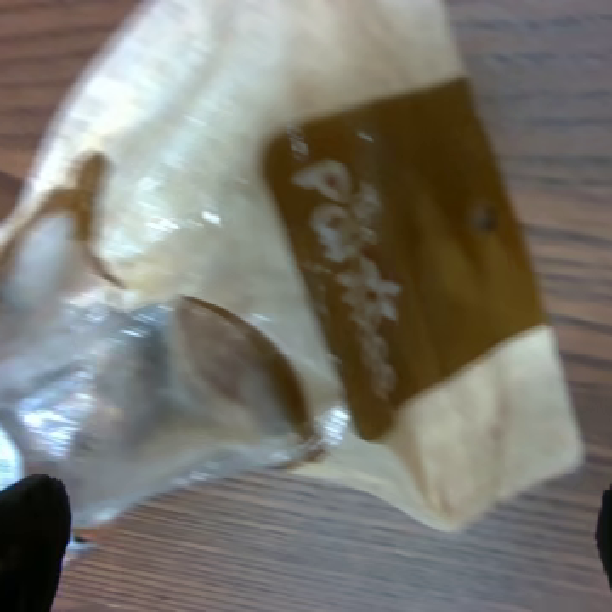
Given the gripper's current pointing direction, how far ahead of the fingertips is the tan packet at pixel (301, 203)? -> 41 mm
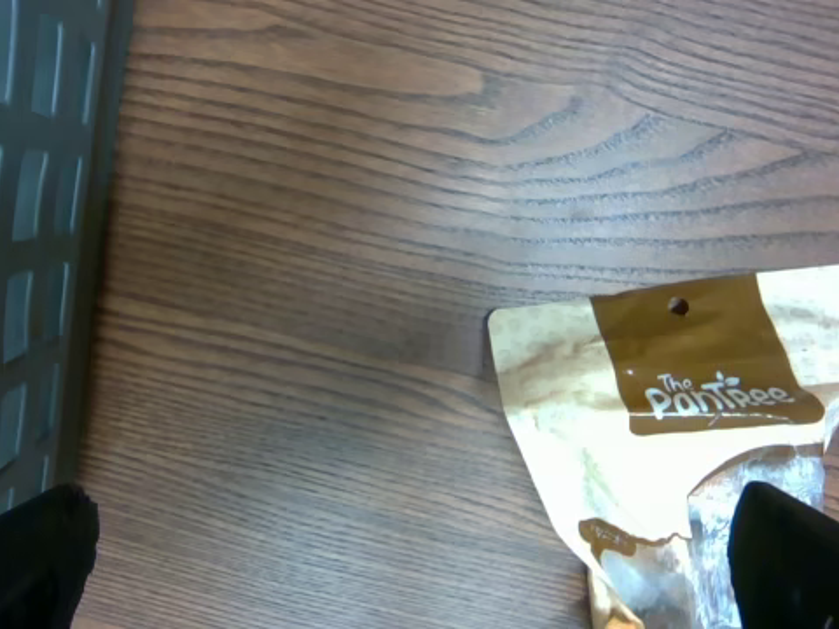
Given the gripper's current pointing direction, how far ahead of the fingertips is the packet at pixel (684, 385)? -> 110 mm
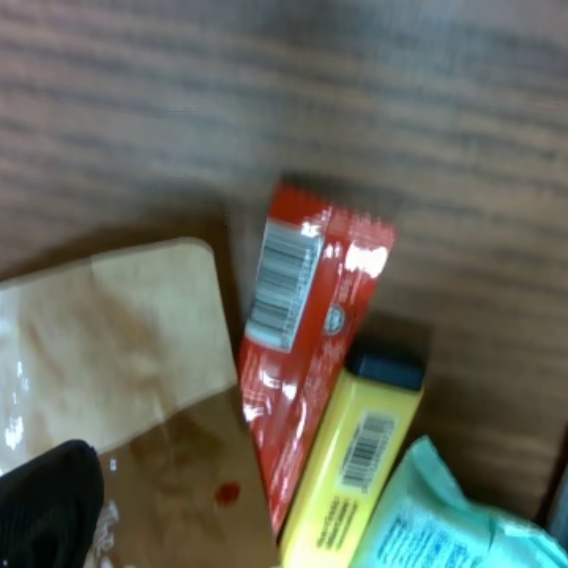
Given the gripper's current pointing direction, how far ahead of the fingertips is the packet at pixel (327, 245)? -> 53 mm
